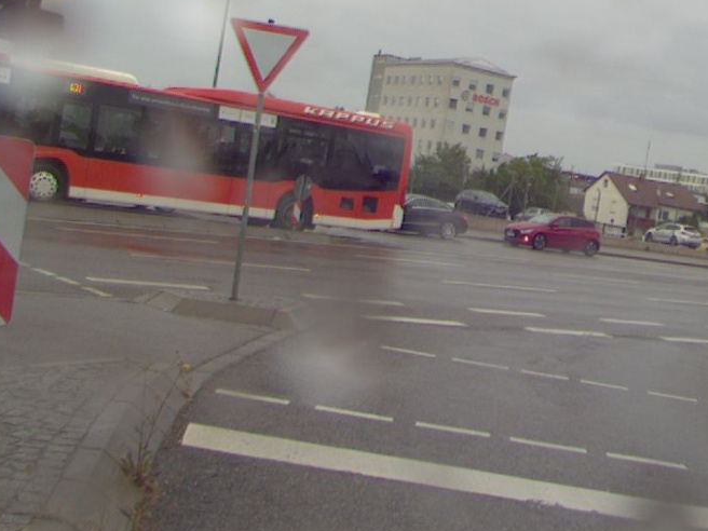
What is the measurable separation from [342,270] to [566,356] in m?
7.68

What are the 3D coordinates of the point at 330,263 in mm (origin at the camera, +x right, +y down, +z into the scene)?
(-376, -59, 20793)

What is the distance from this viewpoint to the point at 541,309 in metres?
18.5

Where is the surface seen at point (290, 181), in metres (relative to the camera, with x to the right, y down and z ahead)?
(-1.48, -2.02, 26.97)

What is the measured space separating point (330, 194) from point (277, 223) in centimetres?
238

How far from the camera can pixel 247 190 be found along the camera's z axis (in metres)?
26.4

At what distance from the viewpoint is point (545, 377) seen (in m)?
10.8

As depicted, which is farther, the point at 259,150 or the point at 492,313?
the point at 259,150

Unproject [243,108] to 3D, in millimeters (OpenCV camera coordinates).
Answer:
(-2569, -3645, 26157)

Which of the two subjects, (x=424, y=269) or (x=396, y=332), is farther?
(x=424, y=269)

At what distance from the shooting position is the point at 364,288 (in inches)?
677

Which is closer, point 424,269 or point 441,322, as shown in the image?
point 441,322

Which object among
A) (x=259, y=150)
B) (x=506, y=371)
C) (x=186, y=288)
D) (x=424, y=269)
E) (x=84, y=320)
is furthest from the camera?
(x=259, y=150)

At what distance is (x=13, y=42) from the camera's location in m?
8.84

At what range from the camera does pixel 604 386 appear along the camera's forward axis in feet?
35.4

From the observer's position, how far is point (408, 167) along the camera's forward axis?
28.8 metres

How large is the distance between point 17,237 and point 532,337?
10379 millimetres

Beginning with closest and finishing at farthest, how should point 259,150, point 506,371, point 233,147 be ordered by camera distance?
point 506,371
point 259,150
point 233,147

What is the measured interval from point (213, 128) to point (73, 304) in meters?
15.3

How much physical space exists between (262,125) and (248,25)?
595 inches

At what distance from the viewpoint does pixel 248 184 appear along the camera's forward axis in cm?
2645

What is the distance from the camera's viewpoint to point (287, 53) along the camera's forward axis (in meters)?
11.5

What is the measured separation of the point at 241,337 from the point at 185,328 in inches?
20.3
